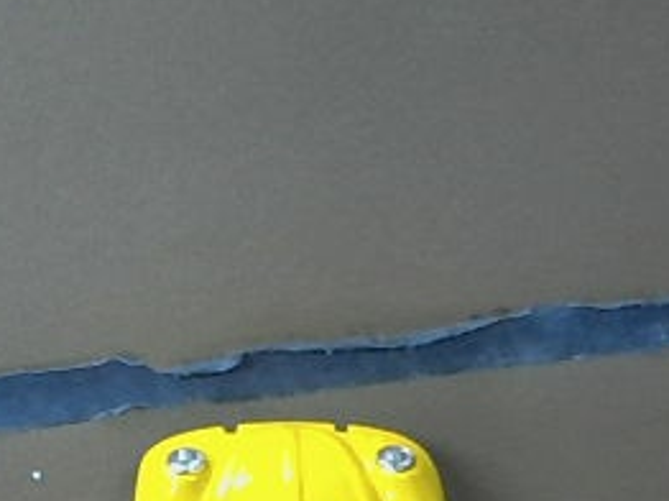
Tell me the distance from the viewpoint to the spot at (552, 118). I need it in centimetres. Just the number.
=> 19.9
depth of the spot at (16, 392)
I need it in centimetres. Just the number.
=> 18.7
What's the z-distance of the spot at (445, 269) from the camera? I need it in centimetres. Just the number.
=> 19.6
Work out how far the spot at (312, 90) is from the camera's viewpoint. I need it in centimetres. Just the number.
=> 19.5
Could you estimate how far the spot at (300, 405) is from the camera? I need it in centimetres. Just the number.
=> 19.2
How far off is the spot at (82, 88) from whoever took this picture? I need it in centimetres. Just the number.
=> 19.1
Compute the depth of the spot at (366, 83) in camera coordinates. I need it in centimetres. Just the number.
=> 19.6
